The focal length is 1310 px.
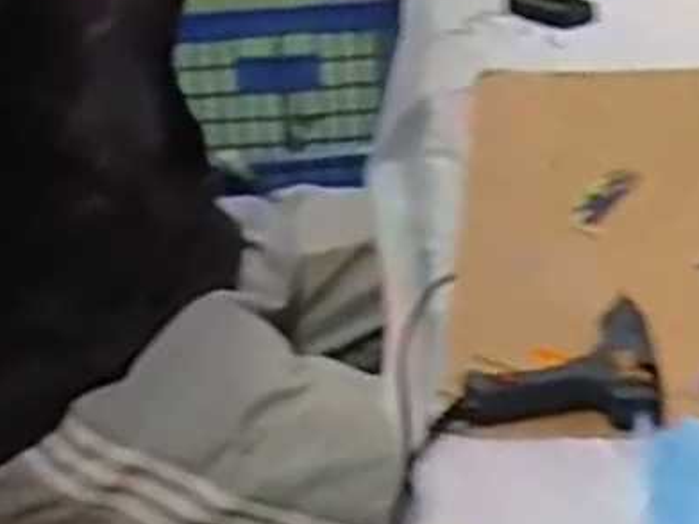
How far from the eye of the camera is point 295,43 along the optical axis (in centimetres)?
233.1

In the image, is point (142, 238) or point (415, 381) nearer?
point (415, 381)

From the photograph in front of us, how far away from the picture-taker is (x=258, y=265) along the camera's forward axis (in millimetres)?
1030

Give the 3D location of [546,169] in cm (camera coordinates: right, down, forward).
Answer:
(16.1, -7.6, 107.5)

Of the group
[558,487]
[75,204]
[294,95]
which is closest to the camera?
[558,487]

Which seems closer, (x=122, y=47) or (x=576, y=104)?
(x=122, y=47)

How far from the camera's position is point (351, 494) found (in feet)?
2.857

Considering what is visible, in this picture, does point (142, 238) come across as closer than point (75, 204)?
No

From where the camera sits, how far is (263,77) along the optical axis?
2370 millimetres

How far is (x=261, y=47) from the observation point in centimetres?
234.4

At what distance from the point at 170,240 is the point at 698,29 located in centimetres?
53.4

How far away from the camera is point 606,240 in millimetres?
856

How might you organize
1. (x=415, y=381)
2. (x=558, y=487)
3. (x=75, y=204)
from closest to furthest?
(x=558, y=487)
(x=415, y=381)
(x=75, y=204)

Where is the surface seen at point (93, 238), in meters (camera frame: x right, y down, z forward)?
(-0.197, -0.018, 1.003)

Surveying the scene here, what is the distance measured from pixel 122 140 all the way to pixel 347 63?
140.4 cm

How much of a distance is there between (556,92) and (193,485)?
1.468 feet

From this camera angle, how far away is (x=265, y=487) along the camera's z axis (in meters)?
0.874

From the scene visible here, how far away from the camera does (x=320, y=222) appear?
1.124 meters

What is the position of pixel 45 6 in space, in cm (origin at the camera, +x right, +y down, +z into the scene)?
(-18.7, -15.7, 79.5)

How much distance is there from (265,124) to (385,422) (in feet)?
5.148

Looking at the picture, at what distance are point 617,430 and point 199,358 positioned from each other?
33.0 cm

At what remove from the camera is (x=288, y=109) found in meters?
2.368

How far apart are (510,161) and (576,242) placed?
22.7 centimetres
